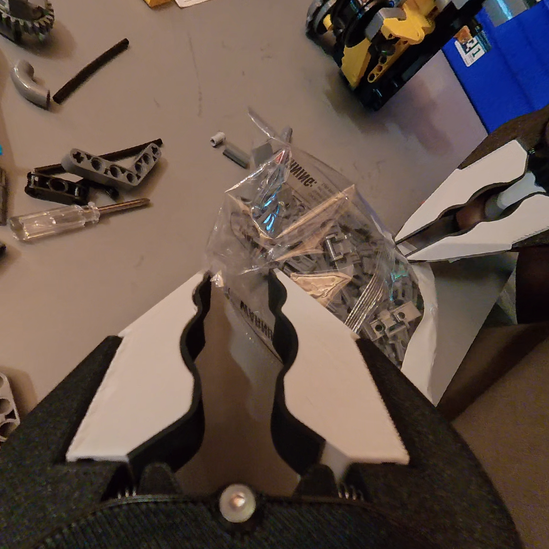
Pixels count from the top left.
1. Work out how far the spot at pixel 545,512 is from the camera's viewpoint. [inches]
about 6.7 in
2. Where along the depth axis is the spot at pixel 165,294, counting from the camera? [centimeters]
about 14.4 cm
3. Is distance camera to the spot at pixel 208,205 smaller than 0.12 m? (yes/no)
no
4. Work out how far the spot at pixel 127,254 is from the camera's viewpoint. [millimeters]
about 140 mm
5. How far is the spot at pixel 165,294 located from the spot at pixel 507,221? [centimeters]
about 22.9 cm
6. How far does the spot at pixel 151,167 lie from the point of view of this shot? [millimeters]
about 156 mm
